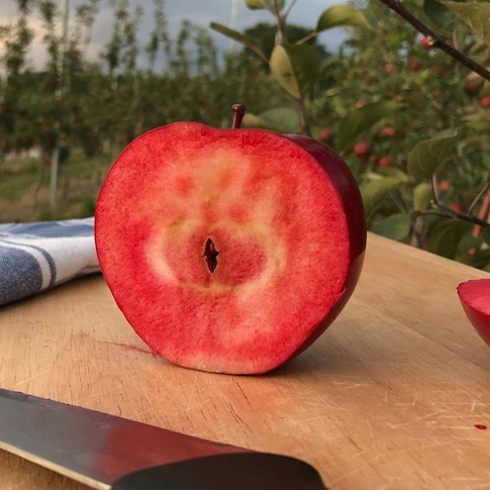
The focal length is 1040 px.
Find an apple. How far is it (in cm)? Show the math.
Location: (228, 242)
Edge pixels: (95, 222), (362, 263)
Span in pixels = √((362 - 95)² + (263 - 222)²) = 270 px
True span ≈ 7.8 cm
Depth = focal length · true span / span in pixels = 1040 · 7.8 / 270 = 30.0 cm
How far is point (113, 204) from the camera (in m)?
0.313
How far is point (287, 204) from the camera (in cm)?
29.4
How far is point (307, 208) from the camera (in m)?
0.292
